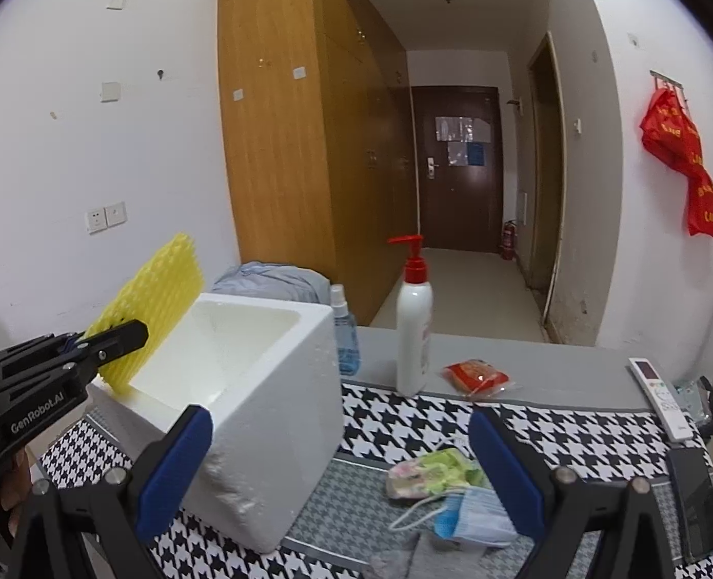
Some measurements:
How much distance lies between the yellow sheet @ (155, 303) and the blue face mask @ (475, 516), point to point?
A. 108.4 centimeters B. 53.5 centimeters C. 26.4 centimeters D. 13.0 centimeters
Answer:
C. 26.4 centimeters
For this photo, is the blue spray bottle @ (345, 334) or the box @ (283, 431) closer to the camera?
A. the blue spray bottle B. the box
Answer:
B. the box
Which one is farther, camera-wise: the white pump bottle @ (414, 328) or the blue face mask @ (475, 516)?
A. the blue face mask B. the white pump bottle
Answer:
B. the white pump bottle
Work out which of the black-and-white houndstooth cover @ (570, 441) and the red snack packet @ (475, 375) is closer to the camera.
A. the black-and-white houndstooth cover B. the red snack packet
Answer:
A. the black-and-white houndstooth cover
